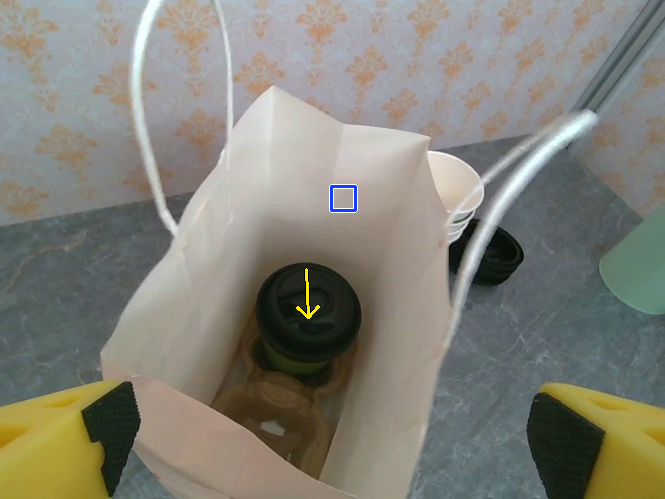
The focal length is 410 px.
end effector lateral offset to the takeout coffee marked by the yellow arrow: 1.9cm left.
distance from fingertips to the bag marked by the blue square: 21.9cm.
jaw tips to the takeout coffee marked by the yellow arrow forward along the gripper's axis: 19.7cm.
